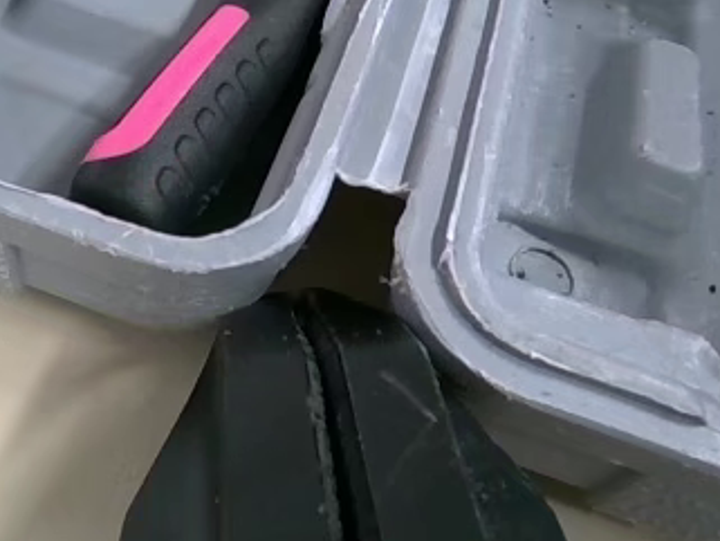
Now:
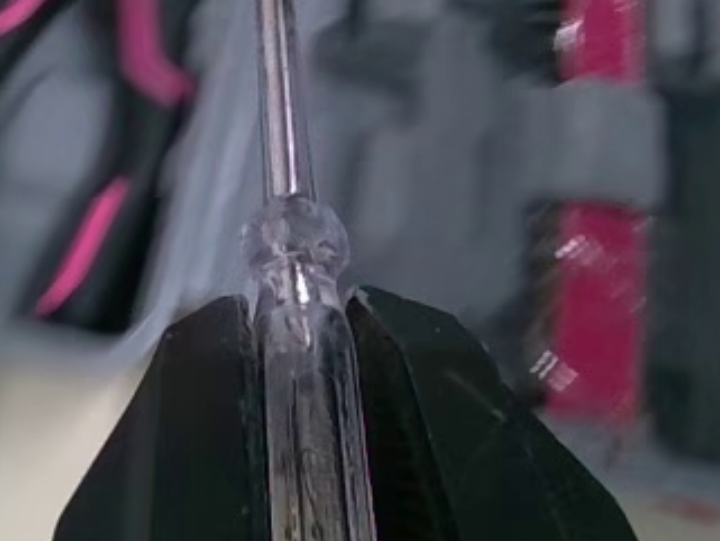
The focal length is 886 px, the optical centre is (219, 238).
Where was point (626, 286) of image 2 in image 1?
out of view
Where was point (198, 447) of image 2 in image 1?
on the gripper
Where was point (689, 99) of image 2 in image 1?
out of view
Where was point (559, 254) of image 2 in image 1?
out of view
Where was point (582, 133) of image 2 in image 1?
out of view
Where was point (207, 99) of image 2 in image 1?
out of view
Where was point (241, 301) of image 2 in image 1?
on the gripper
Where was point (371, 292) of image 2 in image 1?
on the gripper
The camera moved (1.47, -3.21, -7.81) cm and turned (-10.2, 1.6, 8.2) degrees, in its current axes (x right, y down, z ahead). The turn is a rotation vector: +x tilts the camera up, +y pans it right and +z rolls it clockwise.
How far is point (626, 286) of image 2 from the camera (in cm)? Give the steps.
Same point in image 1: out of view, so can't triangulate
Depth by eye ~ 17.1 cm
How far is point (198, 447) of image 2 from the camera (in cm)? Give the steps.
Same point in image 1: it moves with the camera, so can't triangulate
Depth by eye ~ 6.9 cm
